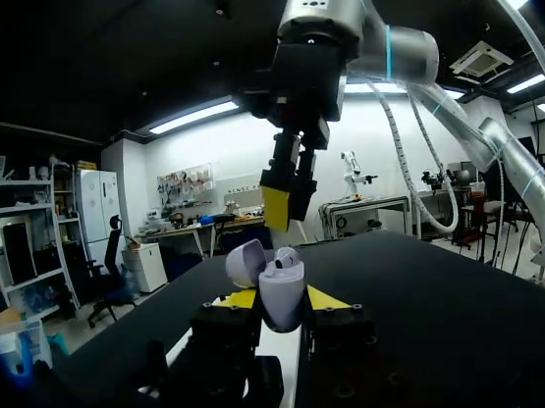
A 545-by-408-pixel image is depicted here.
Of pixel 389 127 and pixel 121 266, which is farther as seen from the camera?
pixel 389 127

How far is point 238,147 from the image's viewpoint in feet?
10.696

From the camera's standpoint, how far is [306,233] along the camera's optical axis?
299.0cm

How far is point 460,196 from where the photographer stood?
2240 mm

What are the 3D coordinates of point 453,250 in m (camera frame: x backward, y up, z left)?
(-1.777, -0.563, -2.211)

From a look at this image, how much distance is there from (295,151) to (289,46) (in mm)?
108

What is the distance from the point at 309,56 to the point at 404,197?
2541 millimetres

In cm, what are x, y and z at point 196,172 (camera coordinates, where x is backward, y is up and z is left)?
(-330.3, 53.9, 127.5)

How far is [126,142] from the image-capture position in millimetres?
2995

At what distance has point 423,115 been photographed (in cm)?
275.1

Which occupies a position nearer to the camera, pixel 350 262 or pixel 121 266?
pixel 350 262

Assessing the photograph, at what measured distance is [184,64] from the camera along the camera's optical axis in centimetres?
250.5

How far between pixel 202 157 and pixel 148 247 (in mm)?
1735

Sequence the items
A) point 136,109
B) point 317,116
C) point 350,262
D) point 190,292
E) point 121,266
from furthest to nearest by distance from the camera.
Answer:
point 136,109, point 121,266, point 350,262, point 190,292, point 317,116

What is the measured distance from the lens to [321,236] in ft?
9.700

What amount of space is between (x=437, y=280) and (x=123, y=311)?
2.675m

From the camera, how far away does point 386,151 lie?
286.4cm
